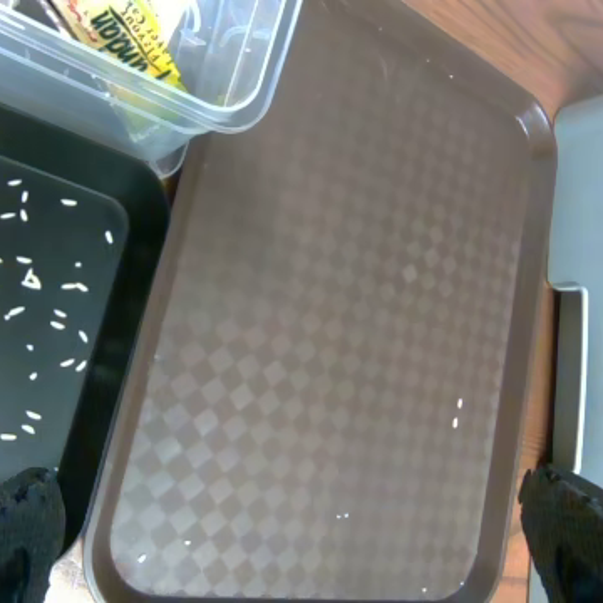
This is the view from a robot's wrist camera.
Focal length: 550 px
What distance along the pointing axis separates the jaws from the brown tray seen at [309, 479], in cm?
18.1 centimeters
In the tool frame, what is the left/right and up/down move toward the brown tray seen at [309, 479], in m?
right by 0.012 meters, then down by 0.172 meters
